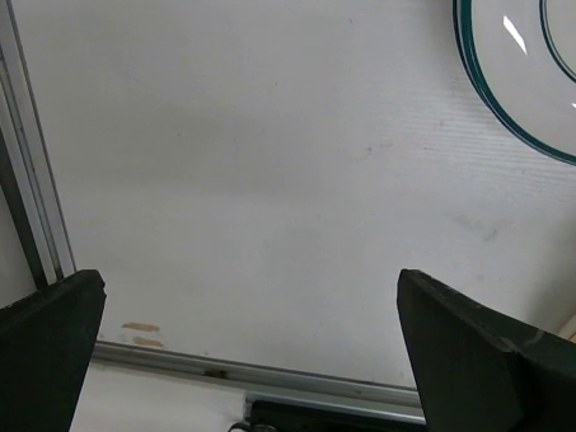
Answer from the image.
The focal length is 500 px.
- whether the spot at 534,324 is farther from the viewer than the spot at 242,33
Format: JSON
- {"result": true}
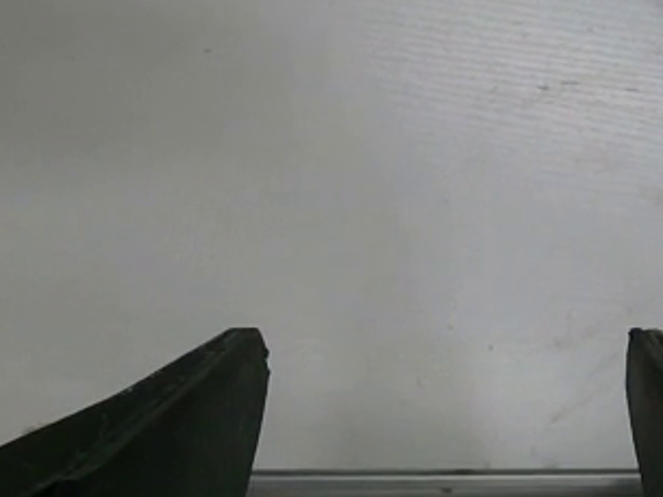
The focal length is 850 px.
- whether the spot at 181,33 is farther from the viewer than the spot at 303,315
Format: JSON
- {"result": false}
